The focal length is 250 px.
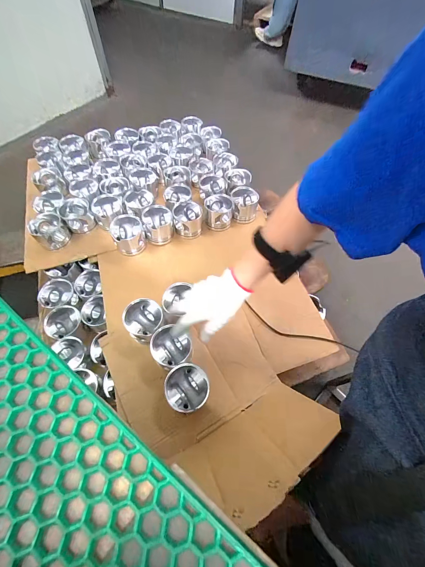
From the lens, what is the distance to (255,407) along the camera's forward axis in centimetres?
53.2

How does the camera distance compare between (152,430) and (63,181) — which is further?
(63,181)

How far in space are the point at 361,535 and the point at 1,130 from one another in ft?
7.609

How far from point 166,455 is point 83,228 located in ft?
2.085

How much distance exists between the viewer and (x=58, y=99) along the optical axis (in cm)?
146.7

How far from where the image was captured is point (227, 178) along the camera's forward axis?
865 mm

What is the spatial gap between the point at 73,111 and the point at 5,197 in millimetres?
737

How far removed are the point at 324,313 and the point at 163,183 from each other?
0.683 metres

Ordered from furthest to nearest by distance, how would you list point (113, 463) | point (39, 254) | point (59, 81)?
1. point (59, 81)
2. point (39, 254)
3. point (113, 463)

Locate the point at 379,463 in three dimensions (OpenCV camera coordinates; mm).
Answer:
(182, 196, 272)

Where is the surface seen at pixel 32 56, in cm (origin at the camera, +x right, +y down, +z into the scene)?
(-89.5, -112.7, 124.0)

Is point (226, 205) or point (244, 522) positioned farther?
point (226, 205)

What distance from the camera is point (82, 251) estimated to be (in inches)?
29.51

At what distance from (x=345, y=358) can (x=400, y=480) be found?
0.470m

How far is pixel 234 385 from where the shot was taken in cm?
57.0

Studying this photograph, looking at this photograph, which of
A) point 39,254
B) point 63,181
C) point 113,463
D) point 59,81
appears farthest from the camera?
point 59,81

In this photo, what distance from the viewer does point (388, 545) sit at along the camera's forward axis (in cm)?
24.2

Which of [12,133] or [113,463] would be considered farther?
[12,133]

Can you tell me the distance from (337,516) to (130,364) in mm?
446

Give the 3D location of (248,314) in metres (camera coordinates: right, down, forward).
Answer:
(0.094, 0.080, 0.647)

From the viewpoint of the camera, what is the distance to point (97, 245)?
0.767 metres

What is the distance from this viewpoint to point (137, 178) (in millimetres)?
808

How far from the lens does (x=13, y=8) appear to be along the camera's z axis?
3.489 ft
